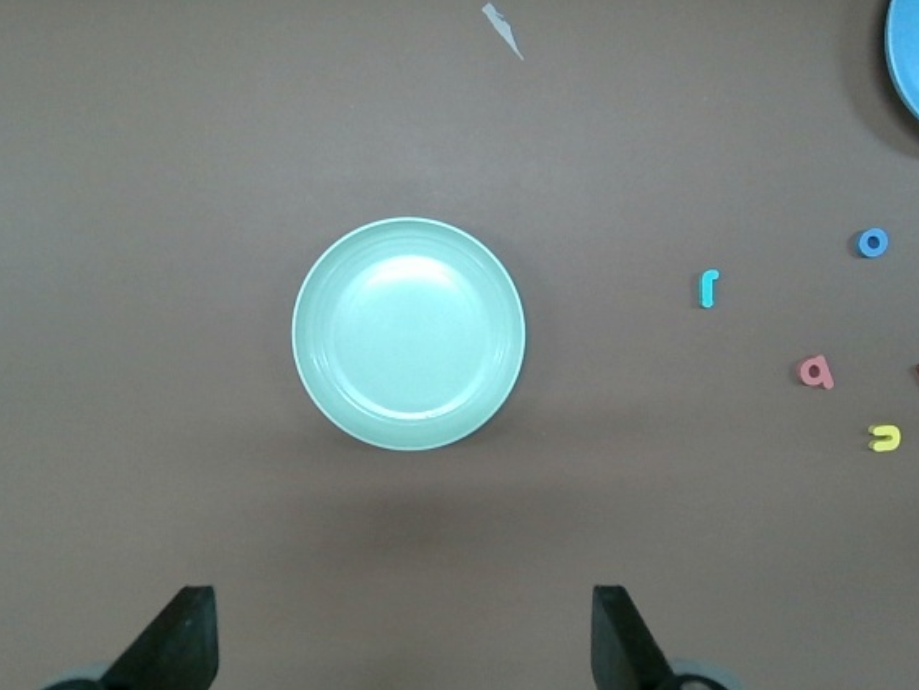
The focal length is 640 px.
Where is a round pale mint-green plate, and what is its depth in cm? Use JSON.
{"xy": [406, 319], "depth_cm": 55.5}
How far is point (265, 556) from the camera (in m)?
0.58
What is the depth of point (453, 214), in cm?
55.1
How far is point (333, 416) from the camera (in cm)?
54.6
